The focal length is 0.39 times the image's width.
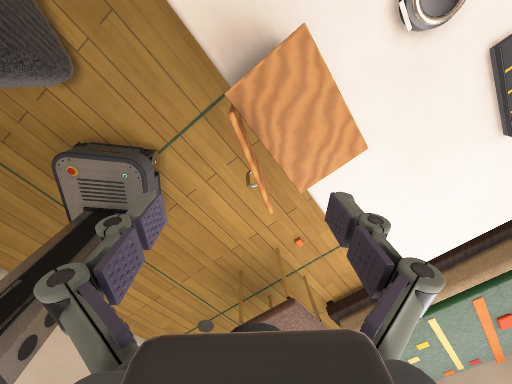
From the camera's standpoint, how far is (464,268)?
1.544 m

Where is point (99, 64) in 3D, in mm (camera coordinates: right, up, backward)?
(-744, 606, -1005)

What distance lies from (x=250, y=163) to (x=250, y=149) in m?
0.040

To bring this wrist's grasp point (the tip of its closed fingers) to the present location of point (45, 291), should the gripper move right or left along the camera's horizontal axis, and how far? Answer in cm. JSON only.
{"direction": "left", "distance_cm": 6.4}

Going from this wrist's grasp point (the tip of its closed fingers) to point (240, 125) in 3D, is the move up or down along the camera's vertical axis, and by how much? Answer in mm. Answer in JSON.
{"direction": "up", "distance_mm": 102}

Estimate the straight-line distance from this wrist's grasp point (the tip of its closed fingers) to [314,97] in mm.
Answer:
229

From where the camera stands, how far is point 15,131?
1.115 meters

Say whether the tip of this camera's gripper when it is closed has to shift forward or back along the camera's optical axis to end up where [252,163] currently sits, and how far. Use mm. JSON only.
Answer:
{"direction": "forward", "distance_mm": 149}

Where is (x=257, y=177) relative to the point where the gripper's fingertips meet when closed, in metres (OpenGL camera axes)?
(0.008, 0.030, -0.159)

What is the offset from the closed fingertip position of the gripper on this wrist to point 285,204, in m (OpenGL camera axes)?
(0.206, -0.076, -1.298)

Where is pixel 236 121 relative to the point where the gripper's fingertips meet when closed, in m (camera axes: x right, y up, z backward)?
(-0.019, 0.097, -0.123)

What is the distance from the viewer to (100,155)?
0.967 m

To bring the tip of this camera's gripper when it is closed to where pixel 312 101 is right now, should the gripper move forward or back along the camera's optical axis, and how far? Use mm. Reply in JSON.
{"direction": "forward", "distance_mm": 160}

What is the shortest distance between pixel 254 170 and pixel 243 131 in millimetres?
64

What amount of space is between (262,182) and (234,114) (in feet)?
0.346

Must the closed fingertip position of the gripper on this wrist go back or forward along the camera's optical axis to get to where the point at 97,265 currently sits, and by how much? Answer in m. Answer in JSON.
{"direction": "back", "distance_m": 0.059}

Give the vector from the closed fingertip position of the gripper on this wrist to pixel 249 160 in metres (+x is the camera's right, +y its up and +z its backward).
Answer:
(-0.003, 0.052, -0.147)

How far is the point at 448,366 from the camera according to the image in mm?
1941

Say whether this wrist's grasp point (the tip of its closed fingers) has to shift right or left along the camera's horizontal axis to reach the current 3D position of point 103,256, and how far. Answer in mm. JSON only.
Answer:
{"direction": "left", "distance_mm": 58}

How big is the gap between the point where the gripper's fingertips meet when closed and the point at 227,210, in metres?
1.307
